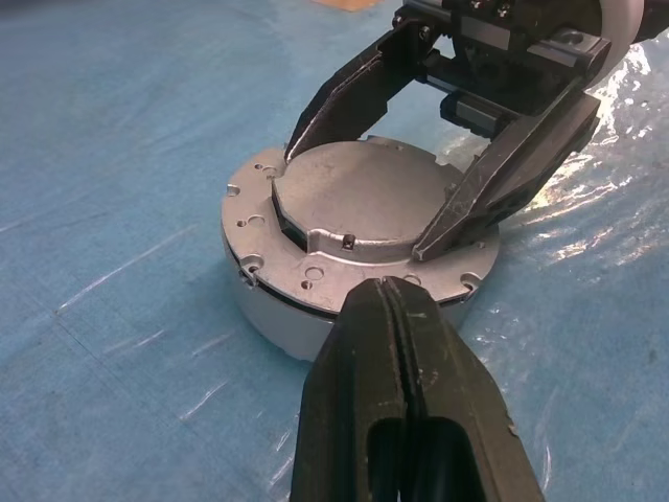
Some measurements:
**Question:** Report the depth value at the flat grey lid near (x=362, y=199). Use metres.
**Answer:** 0.136 m

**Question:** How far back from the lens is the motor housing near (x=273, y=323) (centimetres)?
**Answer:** 13.0 cm

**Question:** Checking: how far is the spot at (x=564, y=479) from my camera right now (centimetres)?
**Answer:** 12.1 cm

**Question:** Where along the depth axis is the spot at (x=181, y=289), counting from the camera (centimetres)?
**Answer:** 16.2 cm

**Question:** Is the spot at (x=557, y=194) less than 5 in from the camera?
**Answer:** no

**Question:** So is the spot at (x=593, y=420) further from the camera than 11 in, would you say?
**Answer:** no

